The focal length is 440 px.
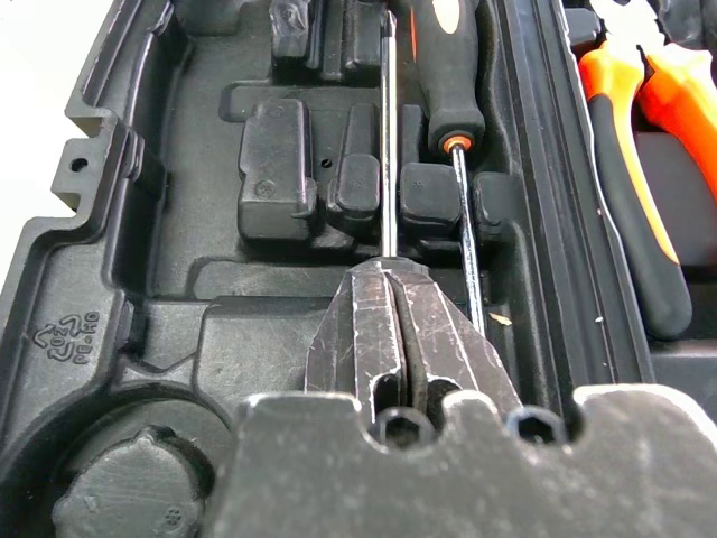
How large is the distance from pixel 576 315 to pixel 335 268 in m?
0.06

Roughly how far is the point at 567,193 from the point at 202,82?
127 mm

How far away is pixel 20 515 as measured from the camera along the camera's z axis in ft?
0.30

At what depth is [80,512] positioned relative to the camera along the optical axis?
8.9 cm

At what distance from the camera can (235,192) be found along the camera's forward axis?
13.8cm

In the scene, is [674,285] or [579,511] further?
[674,285]

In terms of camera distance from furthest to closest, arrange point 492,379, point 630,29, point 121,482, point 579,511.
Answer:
point 630,29 > point 121,482 > point 492,379 > point 579,511

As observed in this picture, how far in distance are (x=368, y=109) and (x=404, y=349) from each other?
0.301 ft

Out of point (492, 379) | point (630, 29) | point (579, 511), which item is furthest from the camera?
point (630, 29)

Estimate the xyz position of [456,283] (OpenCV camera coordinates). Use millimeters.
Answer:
(29, 5, 123)

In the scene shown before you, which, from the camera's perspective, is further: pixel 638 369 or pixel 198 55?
pixel 198 55

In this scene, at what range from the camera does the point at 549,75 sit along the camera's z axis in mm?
133

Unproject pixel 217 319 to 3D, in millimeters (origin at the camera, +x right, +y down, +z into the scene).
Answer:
(-33, 13, 107)

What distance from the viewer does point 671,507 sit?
0.04 m

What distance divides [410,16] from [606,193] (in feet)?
0.30

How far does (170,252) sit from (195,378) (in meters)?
0.04

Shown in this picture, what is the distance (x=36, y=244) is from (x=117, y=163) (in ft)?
0.10

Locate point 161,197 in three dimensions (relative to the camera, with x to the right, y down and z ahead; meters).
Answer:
(-0.059, -0.021, 0.136)

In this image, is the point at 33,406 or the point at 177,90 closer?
the point at 33,406

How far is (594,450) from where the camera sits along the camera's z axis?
0.157ft

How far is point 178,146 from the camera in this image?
14.6 cm

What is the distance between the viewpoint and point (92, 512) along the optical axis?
0.09 meters

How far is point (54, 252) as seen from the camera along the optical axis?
109 mm
